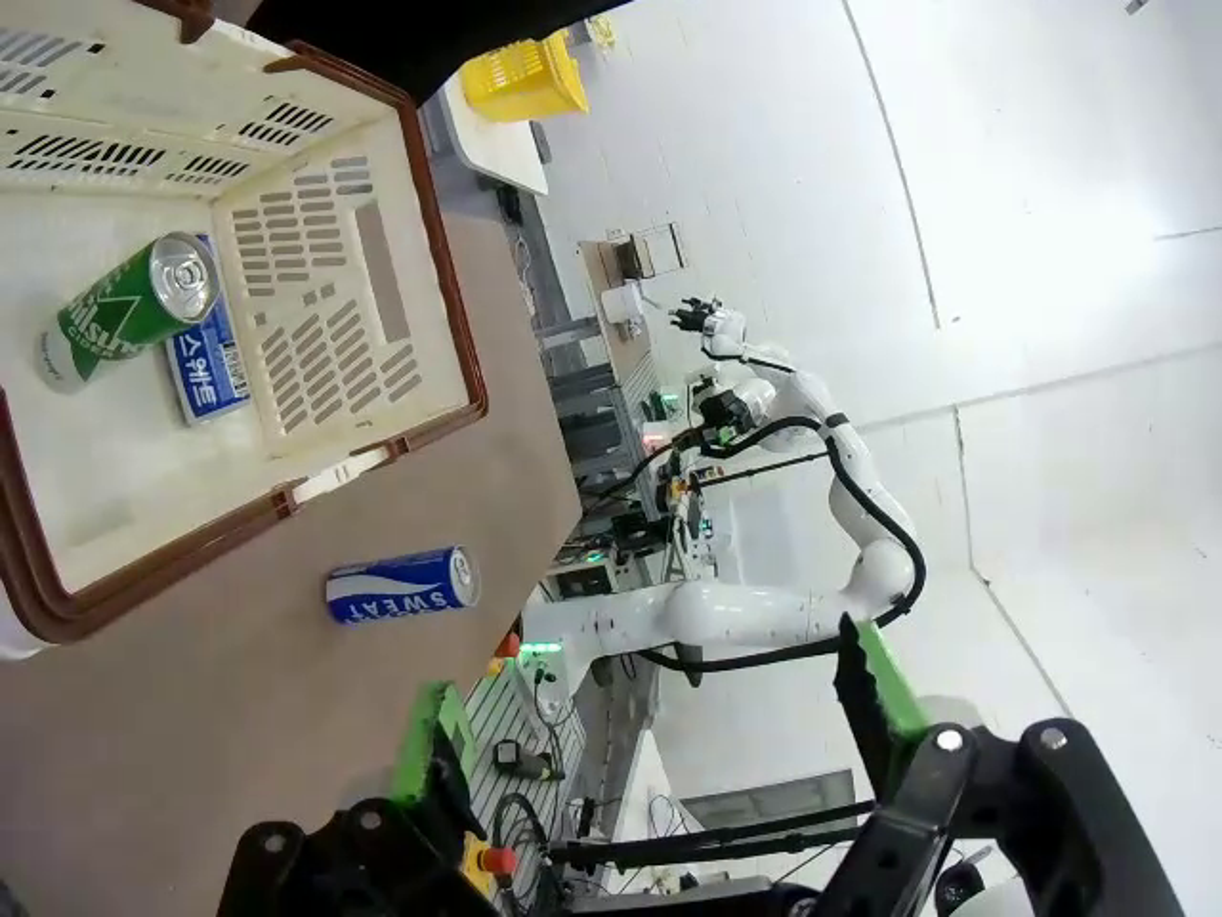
How far should the jaws open to grab the standing blue can at <401, 587>?
(1) 0.047 m (2) 0.023 m (3) 0.095 m
1
Work out which of the standing blue can at <401, 587> and the green can at <132, 306> is closer to the camera.
(1) the green can (2) the standing blue can
1
